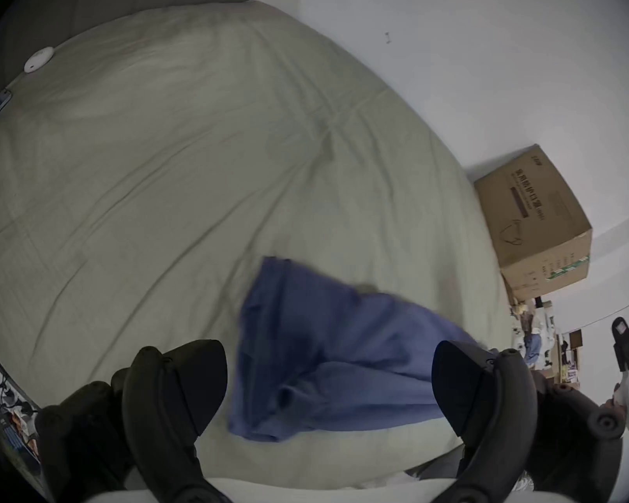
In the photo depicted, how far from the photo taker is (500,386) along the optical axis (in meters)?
0.042

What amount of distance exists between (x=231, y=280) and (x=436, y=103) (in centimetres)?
113.2

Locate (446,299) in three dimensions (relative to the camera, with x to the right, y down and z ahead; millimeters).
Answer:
(243, 93, 356)

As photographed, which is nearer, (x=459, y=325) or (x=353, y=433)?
(x=353, y=433)

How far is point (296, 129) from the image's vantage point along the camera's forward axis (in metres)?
0.282

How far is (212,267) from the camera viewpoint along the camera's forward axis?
0.167 metres

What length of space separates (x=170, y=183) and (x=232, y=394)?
18.2 cm

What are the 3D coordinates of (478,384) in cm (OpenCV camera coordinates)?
(5.4, 4.6, 5.2)

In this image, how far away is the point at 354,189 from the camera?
0.999 feet

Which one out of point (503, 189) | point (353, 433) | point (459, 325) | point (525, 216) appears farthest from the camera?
point (503, 189)

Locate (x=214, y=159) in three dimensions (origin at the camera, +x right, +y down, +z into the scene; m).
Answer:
(-0.103, -0.092, 0.198)

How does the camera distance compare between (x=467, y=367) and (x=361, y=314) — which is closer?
(x=467, y=367)

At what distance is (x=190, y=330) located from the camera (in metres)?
0.140

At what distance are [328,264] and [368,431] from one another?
7.60 inches

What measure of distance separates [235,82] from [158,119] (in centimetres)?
14.1

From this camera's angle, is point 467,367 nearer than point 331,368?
Yes

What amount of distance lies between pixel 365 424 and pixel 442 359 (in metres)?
0.159

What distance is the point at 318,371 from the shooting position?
18.0cm

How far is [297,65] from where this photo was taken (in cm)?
36.8

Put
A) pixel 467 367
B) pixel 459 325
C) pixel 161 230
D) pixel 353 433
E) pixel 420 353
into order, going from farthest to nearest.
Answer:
pixel 459 325
pixel 420 353
pixel 353 433
pixel 161 230
pixel 467 367

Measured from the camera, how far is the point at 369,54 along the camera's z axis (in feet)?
2.228

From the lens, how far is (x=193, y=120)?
0.197 metres

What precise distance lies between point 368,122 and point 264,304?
17.52 inches
